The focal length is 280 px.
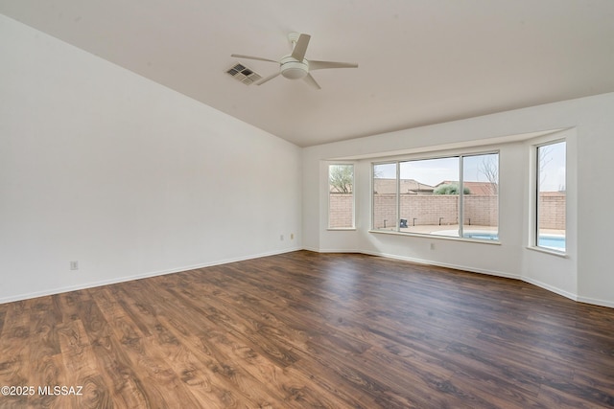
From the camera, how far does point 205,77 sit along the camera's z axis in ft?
13.9

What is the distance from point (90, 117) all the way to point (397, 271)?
5.40 metres

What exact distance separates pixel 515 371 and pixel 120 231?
16.5ft

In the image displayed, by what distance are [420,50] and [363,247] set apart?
14.4 feet

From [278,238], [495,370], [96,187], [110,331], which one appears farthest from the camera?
[278,238]

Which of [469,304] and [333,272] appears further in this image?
[333,272]

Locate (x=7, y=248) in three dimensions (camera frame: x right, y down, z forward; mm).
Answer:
(-3743, 551, 3449)

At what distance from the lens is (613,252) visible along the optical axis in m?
3.30

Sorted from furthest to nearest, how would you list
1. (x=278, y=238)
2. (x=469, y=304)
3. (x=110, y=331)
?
(x=278, y=238) → (x=469, y=304) → (x=110, y=331)

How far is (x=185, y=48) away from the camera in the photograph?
364 cm

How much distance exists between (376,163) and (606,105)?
3590 millimetres

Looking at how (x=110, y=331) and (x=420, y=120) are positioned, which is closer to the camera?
(x=110, y=331)

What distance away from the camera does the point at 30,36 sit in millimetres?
3598

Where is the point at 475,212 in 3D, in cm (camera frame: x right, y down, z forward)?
(304, 14, 498)

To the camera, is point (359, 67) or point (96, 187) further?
point (96, 187)

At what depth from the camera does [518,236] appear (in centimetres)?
446

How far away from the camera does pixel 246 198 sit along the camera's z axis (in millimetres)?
5855

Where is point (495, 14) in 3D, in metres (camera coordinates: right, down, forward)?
(1.62, -1.64, 2.38)

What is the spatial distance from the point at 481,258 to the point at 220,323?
441 centimetres

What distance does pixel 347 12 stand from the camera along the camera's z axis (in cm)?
262

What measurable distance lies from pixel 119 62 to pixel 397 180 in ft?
17.6

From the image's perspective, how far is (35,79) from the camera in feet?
11.9

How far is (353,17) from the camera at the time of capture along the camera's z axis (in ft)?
8.74
